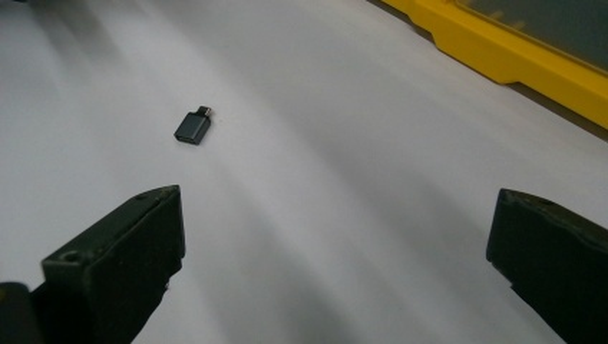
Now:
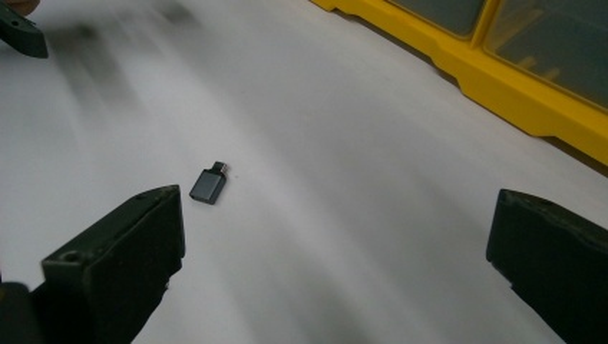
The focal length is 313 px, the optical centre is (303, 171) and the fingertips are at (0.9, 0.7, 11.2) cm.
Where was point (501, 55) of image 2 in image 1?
[473, 8]
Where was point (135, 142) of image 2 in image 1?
[120, 92]
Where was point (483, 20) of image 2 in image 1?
out of view
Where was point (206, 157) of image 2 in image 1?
[191, 102]
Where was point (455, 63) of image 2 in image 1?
[431, 18]
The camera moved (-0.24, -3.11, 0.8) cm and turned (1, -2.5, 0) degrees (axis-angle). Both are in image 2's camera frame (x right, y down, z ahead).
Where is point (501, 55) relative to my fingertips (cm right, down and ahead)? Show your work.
Match in image 1: (473, 8)
Lens distortion: small
Corrected for the turn = (473, 8) rotated by (-1, 2.5, 0) degrees = (489, 11)
Parallax in y = 11 − 55 = -44 px
Pixels from centre = 11 − 171 = -160 px
Depth = (focal length × move down − pixels from centre × move ahead) ÷ parallax = (313 × (-3.11) − (-160) × 0.8) ÷ (-44) = (-973.43 − (-128)) ÷ (-44) = -845.43 ÷ (-44) = 19.2 cm
Right of the camera ≈ 12.3 cm
Down from the camera ≈ -7.2 cm
From the fingertips = (right, down, depth) − fingertips = (12.3, -7.2, 19.2) − (0.9, 0.7, 11.2) = (11.4, -7.9, 8.0) cm
Would the fingertips close on that exact spot? no
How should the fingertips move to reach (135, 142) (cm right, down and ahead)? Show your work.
Match in image 1: (120, 92)
Lens distortion: small
Corrected for the turn = (120, 92) rotated by (-1, 2.5, 0) degrees = (139, 100)
Parallax in y = 100 − 142 = -42 px
Pixels from centre = 100 − 171 = -71 px
Depth = (focal length × move down − pixels from centre × move ahead) ÷ parallax = (313 × (-3.11) − (-71) × 0.8) ÷ (-42) = (-973.43 − (-56.8)) ÷ (-42) = -916.63 ÷ (-42) = 21.8 cm
Right of the camera = (x − centre x) × depth ÷ focal length = (135 − 303) × 21.8 ÷ 313 = -11.7 cm
Down from the camera = (y − centre y) × depth ÷ focal length = (142 − 171) × 21.8 ÷ 313 = -2.0 cm
From the fingertips = (right, down, depth) − fingertips = (-11.7, -2.0, 21.8) − (0.9, 0.7, 11.2) = (-12.6, -2.7, 10.6) cm
Would the fingertips close on that exact spot? no
